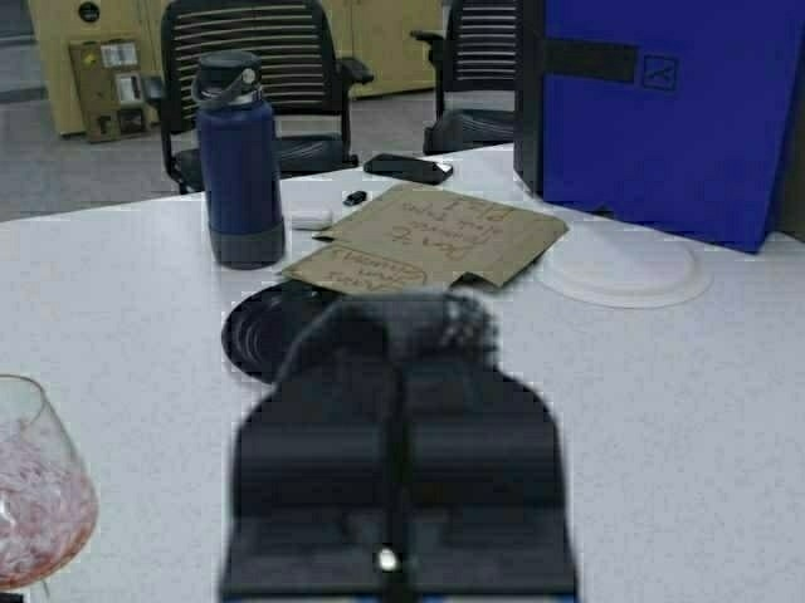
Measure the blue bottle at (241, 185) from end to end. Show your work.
Actual size ≈ 24.2 cm
Opposite edges: (227, 52), (251, 268)
Size in pixels = sqrt((251 - 227)^2 + (268 - 52)^2) = 217 px
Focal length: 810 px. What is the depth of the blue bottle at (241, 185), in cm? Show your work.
Distance from the camera = focal length * actual size / size in pixels = 810 * 24.2 / 217 = 90.3 cm
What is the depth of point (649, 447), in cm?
66.6
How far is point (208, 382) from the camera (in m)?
0.745
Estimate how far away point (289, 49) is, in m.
2.035
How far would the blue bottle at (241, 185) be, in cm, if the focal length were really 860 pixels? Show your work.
Distance from the camera = focal length * actual size / size in pixels = 860 * 24.2 / 217 = 95.9 cm
